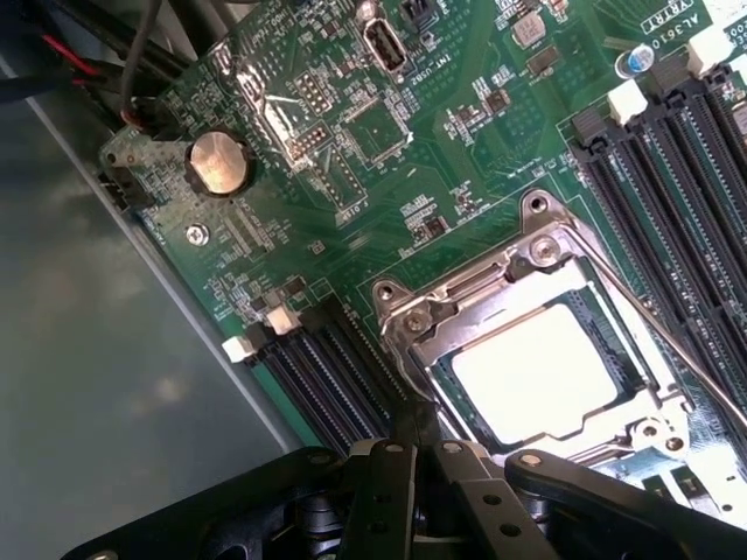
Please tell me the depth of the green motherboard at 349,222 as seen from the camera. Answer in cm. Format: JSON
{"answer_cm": 15.2}
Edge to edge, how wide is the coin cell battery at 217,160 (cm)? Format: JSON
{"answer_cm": 1.8}
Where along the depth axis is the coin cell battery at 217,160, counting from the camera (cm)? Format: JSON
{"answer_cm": 14.8}
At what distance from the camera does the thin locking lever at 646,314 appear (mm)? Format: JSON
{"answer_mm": 140}
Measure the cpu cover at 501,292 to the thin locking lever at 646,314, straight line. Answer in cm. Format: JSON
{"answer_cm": 4.5}
